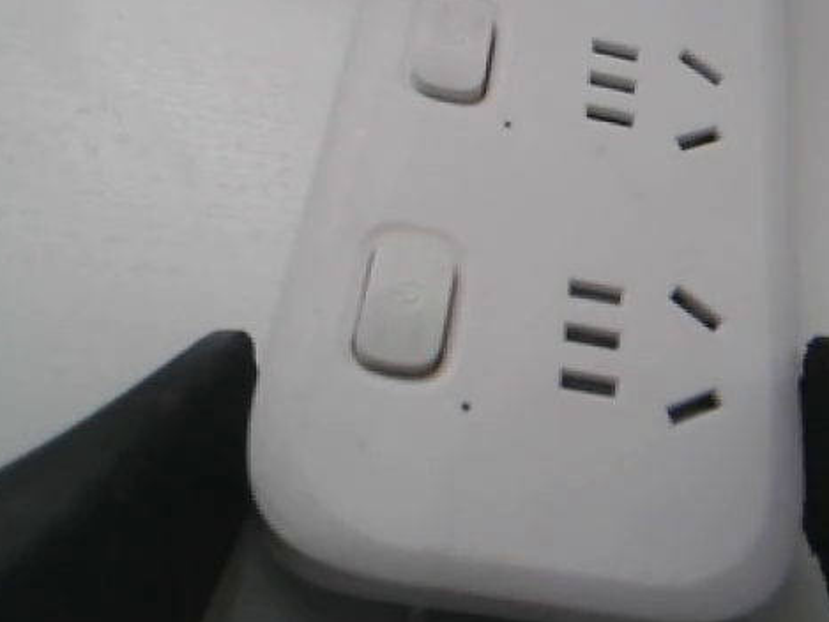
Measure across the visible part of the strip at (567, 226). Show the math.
True span ≈ 6.3 cm
Endpoints: (301, 226), (789, 226)
Span in pixels = 789 − 301 = 488 px
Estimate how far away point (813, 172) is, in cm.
15.4
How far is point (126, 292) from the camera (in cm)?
12.6
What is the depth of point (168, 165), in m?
0.135
